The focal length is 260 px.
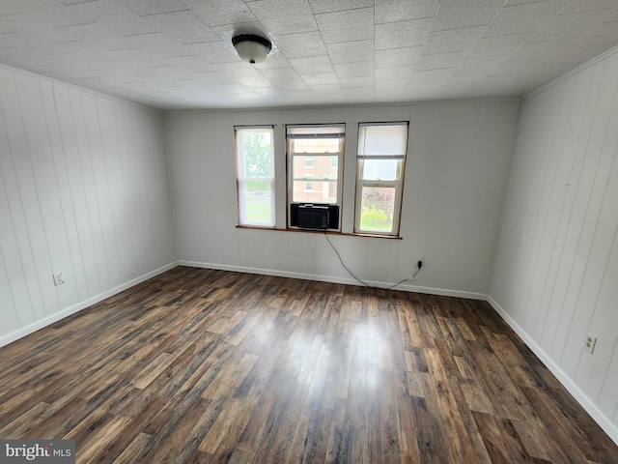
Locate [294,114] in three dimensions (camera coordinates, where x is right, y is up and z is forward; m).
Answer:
(-0.20, 1.57, 3.46)

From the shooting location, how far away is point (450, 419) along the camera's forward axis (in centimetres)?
165

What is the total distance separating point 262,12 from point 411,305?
121 inches

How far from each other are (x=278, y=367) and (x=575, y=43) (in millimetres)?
3031

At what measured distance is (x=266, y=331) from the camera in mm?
2561

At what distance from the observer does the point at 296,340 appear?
242cm

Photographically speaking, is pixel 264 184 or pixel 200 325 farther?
pixel 264 184

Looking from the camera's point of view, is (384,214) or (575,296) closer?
(575,296)

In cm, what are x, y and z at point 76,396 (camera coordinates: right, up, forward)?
(-158, -112, 176)

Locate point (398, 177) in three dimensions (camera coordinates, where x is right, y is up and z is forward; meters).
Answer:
(1.14, 0.70, 3.30)

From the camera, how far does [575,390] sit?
6.02 feet

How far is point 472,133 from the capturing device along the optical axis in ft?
9.78

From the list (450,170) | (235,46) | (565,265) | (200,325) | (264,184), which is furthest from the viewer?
(264,184)

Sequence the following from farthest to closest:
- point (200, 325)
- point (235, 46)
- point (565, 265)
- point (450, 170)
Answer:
point (450, 170), point (200, 325), point (565, 265), point (235, 46)

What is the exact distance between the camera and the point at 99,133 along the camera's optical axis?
2.97 m

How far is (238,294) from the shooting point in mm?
3346

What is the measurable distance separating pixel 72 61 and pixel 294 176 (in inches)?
94.1

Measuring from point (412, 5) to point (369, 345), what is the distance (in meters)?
2.44

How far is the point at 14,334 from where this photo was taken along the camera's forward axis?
2.33 meters

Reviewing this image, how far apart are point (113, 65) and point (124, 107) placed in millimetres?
1346

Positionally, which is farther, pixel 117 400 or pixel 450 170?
pixel 450 170

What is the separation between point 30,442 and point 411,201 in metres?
3.74

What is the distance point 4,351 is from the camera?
7.20 ft
